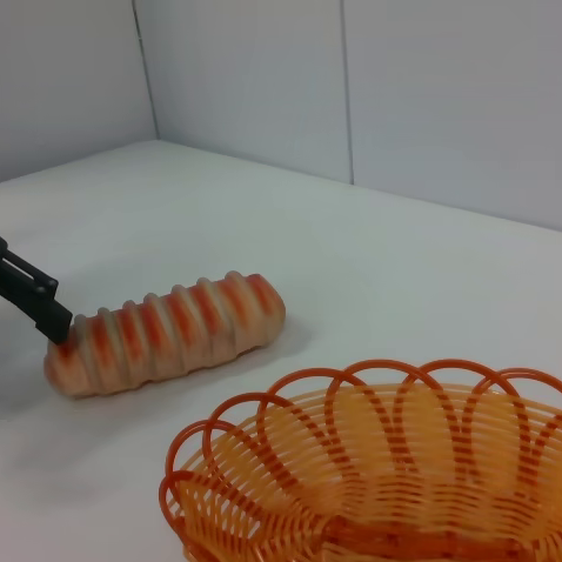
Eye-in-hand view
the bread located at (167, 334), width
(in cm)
5.3

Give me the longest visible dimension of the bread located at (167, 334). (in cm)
14.8

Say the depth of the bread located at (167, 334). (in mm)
412

